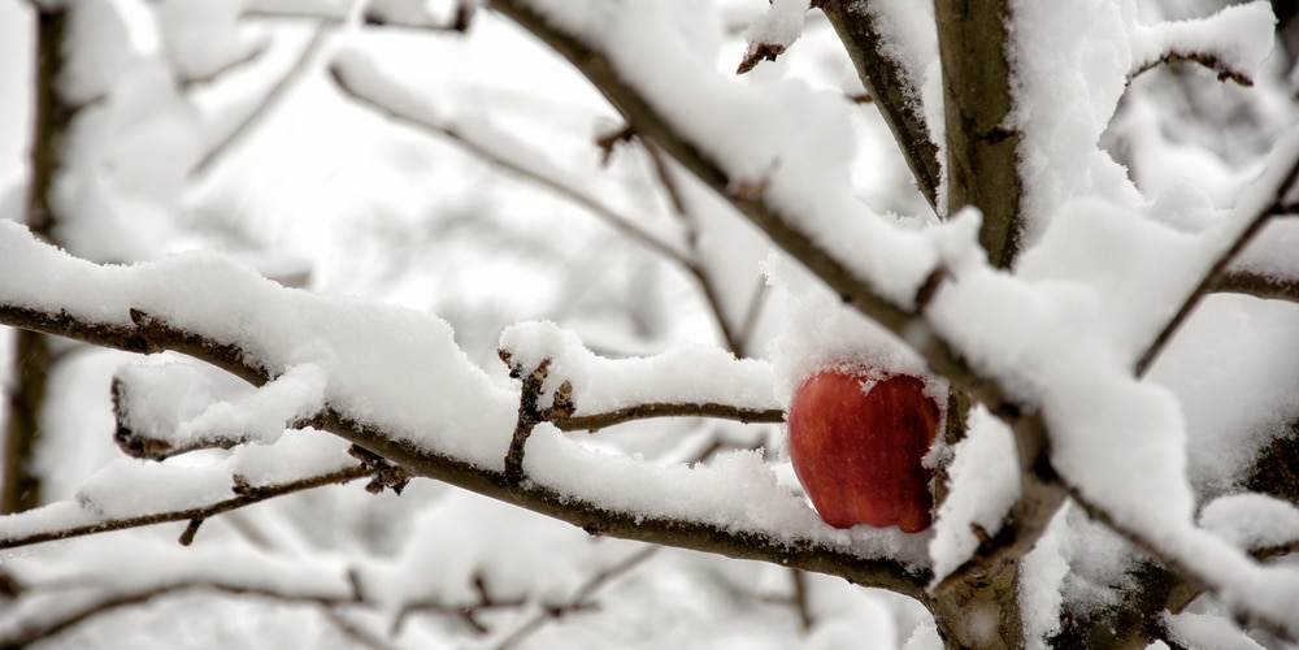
Prompt: Estimate the camera's range to point column 983, row 317. Use meters. Number only.
Response: 0.280

Prompt: How far from the camera would you say the red apple seen at column 865, row 449 is in meters? Number only.
Response: 0.431

Prompt: Depth reading at point column 781, row 25 in meters? Number only.
Response: 0.395

Prompt: Looking at this photo, what's the depth of point column 231, row 337 in meters? Number only.
Response: 0.369

Prompt: What is the depth value of point column 479, row 460 in meters? Number only.
Response: 0.383

Prompt: Find the distance between the red apple seen at column 865, row 449 and point column 781, row 25. Use meters. Number only.
Response: 0.185

Prompt: Please determine how far apart point column 231, row 337 and point column 983, row 317 are. Use meters. Number only.
Response: 0.270

